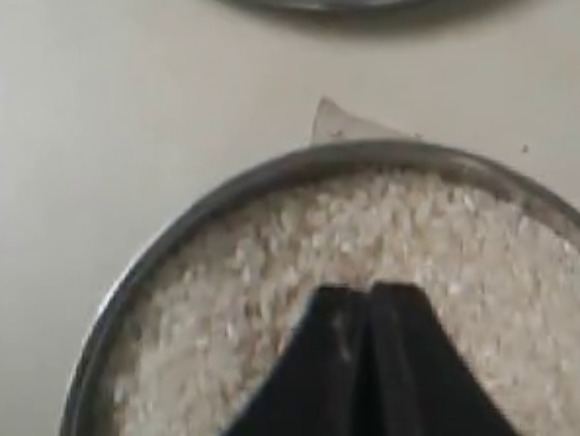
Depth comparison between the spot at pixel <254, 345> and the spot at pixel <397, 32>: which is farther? The spot at pixel <397, 32>.
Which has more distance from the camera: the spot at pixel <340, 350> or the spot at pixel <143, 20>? The spot at pixel <143, 20>.
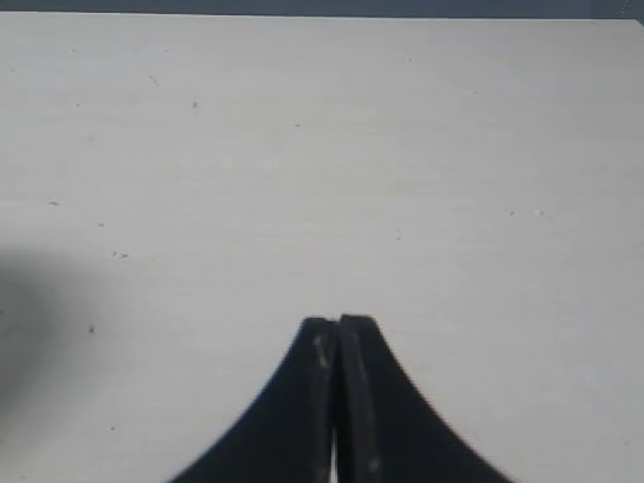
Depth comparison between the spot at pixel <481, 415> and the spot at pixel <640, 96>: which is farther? The spot at pixel <640, 96>.
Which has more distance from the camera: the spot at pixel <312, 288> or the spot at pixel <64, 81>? The spot at pixel <64, 81>.
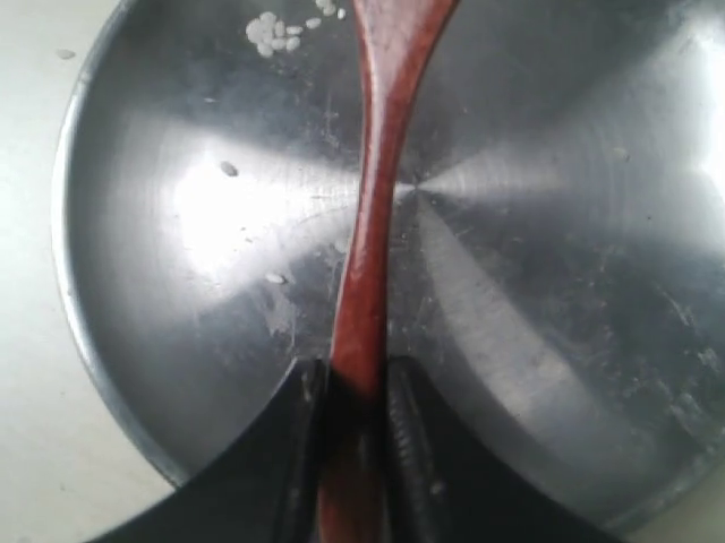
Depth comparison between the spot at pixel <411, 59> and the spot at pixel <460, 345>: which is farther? The spot at pixel <460, 345>.
